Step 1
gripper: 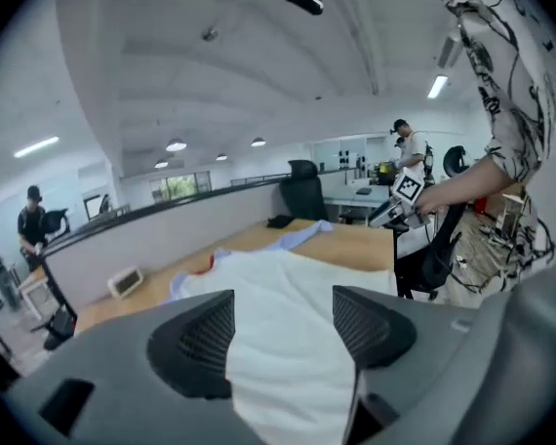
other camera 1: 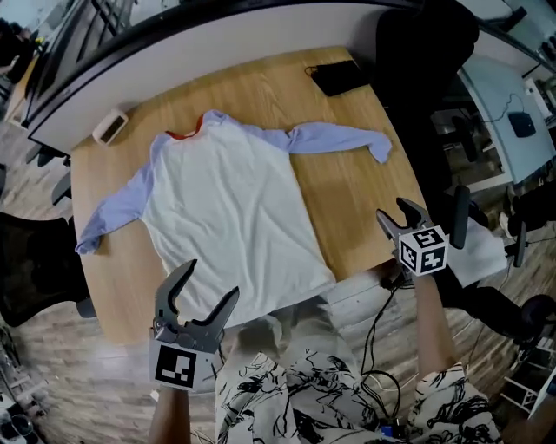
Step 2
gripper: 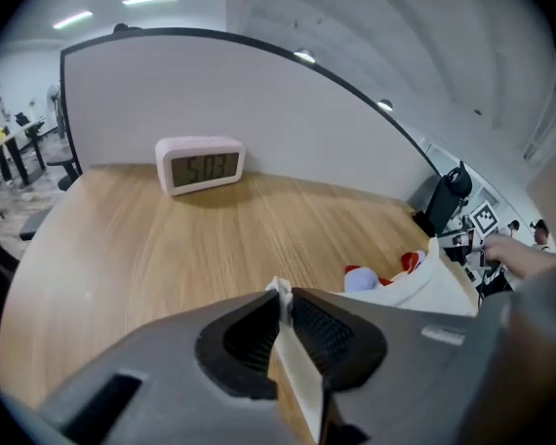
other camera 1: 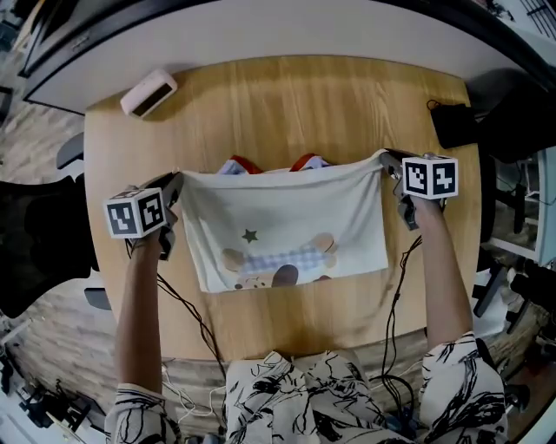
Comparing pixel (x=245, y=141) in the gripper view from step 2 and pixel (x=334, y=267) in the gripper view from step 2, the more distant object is pixel (x=245, y=141) in the gripper view from step 2.
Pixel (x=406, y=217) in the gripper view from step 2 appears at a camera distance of 46.9 cm.
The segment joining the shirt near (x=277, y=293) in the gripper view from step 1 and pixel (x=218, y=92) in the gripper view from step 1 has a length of 462.0 cm.
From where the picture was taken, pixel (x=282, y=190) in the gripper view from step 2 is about 30.0 cm away.
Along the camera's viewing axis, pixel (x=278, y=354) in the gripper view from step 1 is 22.8 cm out.
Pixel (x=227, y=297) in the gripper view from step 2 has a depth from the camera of 12.9 cm.
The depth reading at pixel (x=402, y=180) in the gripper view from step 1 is 31.6 cm.
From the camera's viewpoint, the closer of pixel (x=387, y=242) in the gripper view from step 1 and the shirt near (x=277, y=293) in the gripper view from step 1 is the shirt near (x=277, y=293) in the gripper view from step 1.
